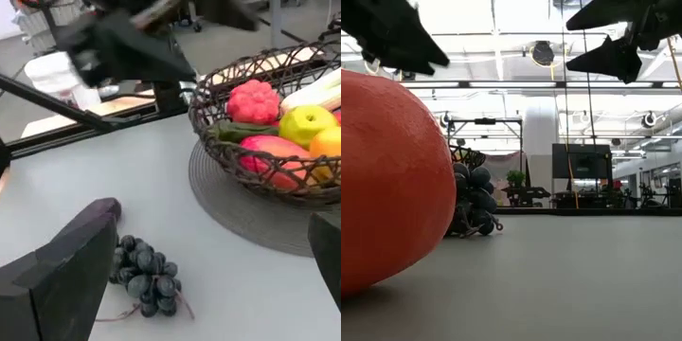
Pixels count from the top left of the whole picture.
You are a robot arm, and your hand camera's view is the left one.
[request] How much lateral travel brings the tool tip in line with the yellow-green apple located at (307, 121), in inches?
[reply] 5.7 in right
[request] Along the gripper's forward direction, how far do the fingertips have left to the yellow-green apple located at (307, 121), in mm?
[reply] 280 mm
